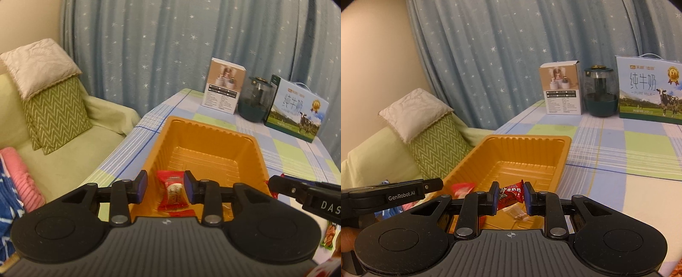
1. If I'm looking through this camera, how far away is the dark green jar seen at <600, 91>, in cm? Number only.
41.8
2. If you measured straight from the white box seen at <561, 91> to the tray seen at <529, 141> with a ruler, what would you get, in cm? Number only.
27.3
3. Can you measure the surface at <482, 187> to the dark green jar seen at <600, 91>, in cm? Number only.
43.4
